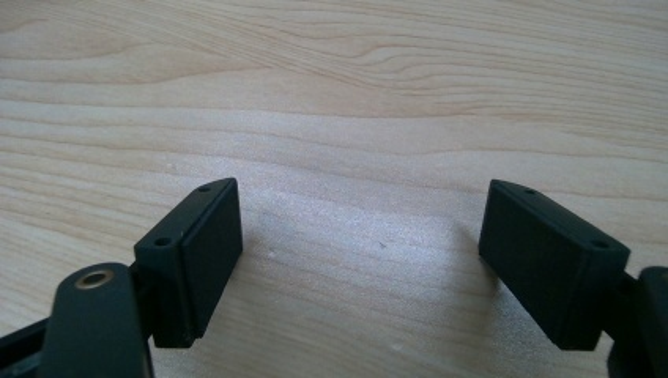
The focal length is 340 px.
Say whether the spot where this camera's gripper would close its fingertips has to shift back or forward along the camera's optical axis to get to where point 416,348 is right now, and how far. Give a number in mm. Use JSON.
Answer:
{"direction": "back", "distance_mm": 23}

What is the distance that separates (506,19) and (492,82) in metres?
0.042

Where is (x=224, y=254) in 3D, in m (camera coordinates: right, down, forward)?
(-0.025, 0.015, 0.079)

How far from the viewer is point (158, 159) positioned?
11.7cm

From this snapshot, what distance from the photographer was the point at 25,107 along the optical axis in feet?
0.417

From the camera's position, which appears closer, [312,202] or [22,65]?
[312,202]

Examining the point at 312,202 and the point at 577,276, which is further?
the point at 312,202

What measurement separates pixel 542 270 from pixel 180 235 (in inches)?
2.82

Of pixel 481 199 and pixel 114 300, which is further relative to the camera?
pixel 481 199

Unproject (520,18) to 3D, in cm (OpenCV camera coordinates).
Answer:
(8.5, -7.7, 15.4)

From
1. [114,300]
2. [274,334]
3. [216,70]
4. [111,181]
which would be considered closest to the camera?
[114,300]

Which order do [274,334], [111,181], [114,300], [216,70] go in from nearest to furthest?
[114,300]
[274,334]
[111,181]
[216,70]

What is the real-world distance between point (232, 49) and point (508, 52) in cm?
11.6

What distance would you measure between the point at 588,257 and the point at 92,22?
197 millimetres

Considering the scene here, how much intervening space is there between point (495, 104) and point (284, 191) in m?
0.086

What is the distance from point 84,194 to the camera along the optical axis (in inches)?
4.34

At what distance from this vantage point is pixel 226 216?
8.0 centimetres

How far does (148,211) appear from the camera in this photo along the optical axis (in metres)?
0.108

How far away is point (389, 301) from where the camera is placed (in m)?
0.095

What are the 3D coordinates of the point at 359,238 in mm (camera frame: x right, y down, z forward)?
(8, 15, 104)

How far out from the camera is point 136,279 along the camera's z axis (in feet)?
0.202

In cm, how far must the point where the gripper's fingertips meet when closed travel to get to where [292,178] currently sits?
2.5

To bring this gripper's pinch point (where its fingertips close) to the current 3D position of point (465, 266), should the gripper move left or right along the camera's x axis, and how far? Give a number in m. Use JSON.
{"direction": "right", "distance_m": 0.030}

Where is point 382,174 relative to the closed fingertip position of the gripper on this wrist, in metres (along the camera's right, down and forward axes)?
(0.007, -0.011, 0.002)

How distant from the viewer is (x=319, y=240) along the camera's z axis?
0.104m

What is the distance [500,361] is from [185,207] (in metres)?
0.087

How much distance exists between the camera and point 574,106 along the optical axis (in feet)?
0.425
